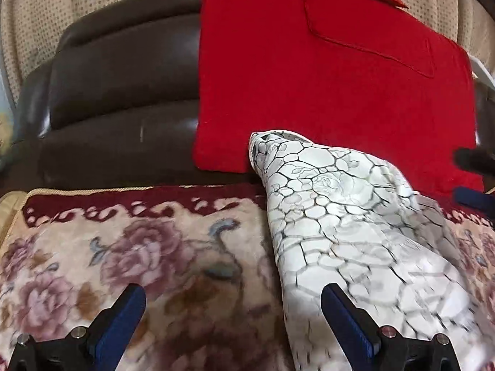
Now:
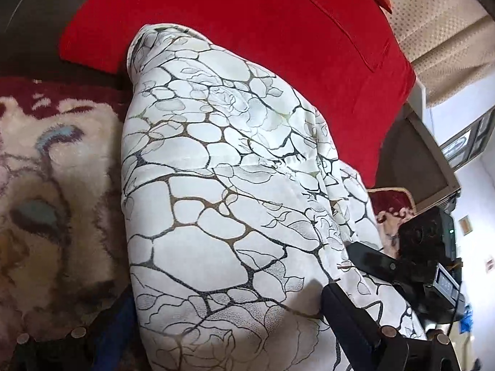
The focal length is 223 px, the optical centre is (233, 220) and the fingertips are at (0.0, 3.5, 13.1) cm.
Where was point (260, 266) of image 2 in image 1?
[354, 280]
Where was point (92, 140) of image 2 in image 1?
[246, 225]
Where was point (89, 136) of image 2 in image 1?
[243, 223]
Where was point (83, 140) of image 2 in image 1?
[241, 226]
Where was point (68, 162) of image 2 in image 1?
[234, 241]
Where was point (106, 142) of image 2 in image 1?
[256, 225]
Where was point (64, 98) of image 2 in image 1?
[216, 199]
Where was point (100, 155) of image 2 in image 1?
[254, 234]
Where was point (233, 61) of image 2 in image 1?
[320, 152]
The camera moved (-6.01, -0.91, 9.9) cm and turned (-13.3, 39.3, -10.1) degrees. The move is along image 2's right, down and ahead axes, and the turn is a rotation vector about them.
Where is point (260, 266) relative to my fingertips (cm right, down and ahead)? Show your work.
Match in image 1: (354, 280)
Lens distortion: too large to triangulate
Depth ≈ 10.2 cm
Right of the camera = (x − centre x) × depth / focal length = (260 − 233) × 10.2 / 223 = 1.2 cm
Down from the camera = (y − centre y) × depth / focal length = (266 − 220) × 10.2 / 223 = 2.1 cm
Offset = (right, down, depth) − fingertips = (1.2, 2.1, 10.2) − (0.0, 3.5, 13.1) = (1.2, -1.4, -2.9) cm
Would the fingertips close on that exact spot? no
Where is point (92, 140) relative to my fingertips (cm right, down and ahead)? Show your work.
Match in image 1: (246, 225)
Lens distortion: too large to triangulate
Depth ≈ 15.3 cm
Right of the camera ≈ -11.9 cm
Down from the camera ≈ -6.8 cm
Offset = (right, down, depth) − fingertips = (-11.9, -6.8, 15.3) − (0.0, 3.5, 13.1) = (-11.9, -10.3, 2.2) cm
Would the fingertips close on that exact spot? no
